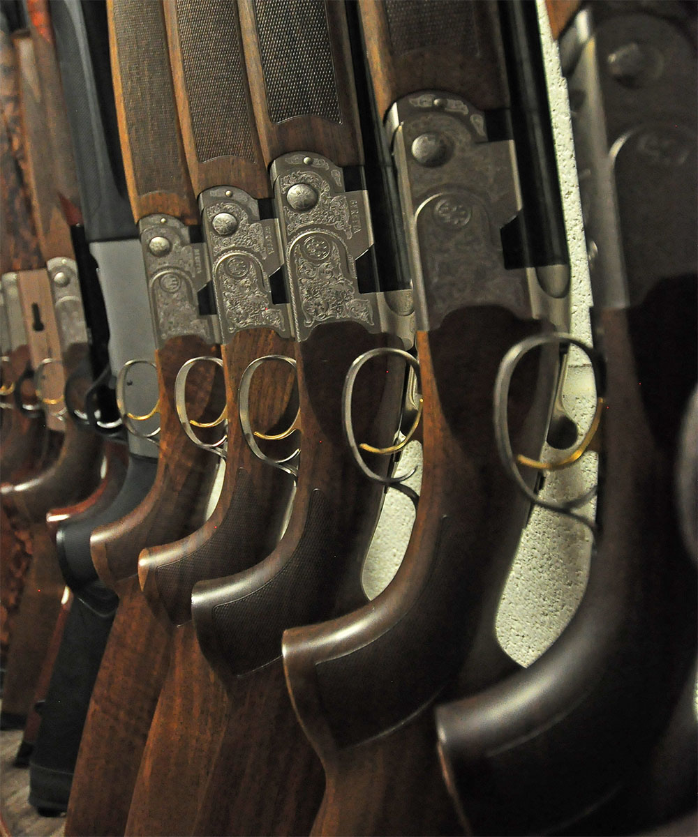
Tell me the distance from the viewpoint to the pistol grip at pixel 313,519. Measure in centimeters. Roughly is fine.
Answer: about 69 centimeters
Estimate, in the real 3D scene, the distance from the metal trigger guard at pixel 504,423 to the pistol grip at pixel 313,519. Measure in centimeters. Roughly is fine.
Answer: about 18 centimeters
The metal trigger guard at pixel 504,423: more than 130 centimeters from the lens or not? Answer yes or no.
Answer: no
From where this photo was taken, how far away is the engraved side plate at pixel 458,209 in centimeters? Roughly is fine.
Answer: about 56 centimeters
how far away is the point at 202,605 from the camera in this shot
Measure in centimeters. Roughly is fine.
Answer: about 70 centimeters
How far do you reckon the engraved side plate at pixel 458,209 is from the point at 442,391 in centimeters? Roughly is fine.
Answer: about 7 centimeters
